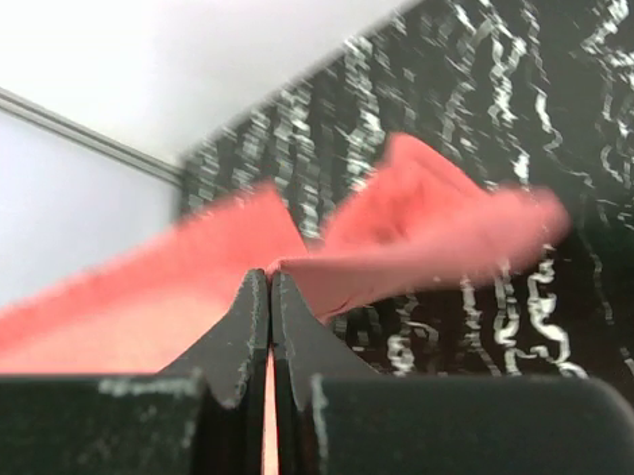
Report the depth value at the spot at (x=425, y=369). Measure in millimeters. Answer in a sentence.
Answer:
Relative to the camera, the spot at (x=425, y=369) sits at a depth of 604 millimeters.
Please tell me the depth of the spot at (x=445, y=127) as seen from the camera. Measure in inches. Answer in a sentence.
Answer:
The estimated depth of the spot at (x=445, y=127) from the camera is 27.1 inches.
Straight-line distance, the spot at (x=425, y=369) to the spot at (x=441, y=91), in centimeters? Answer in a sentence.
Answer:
Taking depth into account, the spot at (x=425, y=369) and the spot at (x=441, y=91) are 36.2 centimeters apart.
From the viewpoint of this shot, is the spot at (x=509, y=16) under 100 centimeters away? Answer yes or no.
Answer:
Yes
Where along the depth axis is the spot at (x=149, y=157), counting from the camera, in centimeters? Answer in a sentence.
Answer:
The spot at (x=149, y=157) lies at roughly 115.0 centimeters from the camera.
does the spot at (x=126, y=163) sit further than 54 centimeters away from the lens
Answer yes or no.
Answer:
Yes
